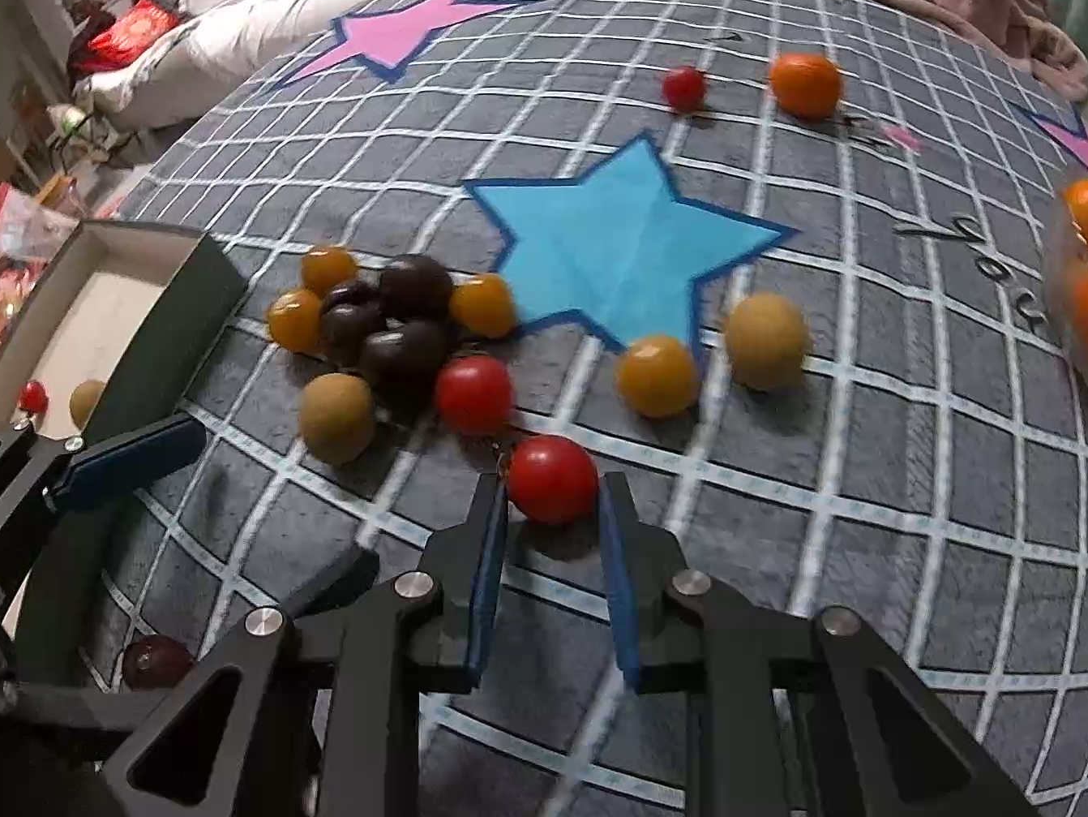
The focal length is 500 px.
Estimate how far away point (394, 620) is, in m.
0.069
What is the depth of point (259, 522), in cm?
13.5
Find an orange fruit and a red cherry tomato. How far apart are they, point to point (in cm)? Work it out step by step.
Orange fruit: pixel (806, 79), depth ~ 18.1 cm
Red cherry tomato: pixel (550, 471), depth ~ 11.4 cm
Difference across the image ~ 19.7 cm
Depth difference = 18.1 - 11.4 = 6.7 cm
Total distance = sqrt(difference across the image**2 + depth difference**2) = sqrt(19.7**2 + 6.7**2) = 20.8 cm
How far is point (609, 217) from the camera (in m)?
0.178
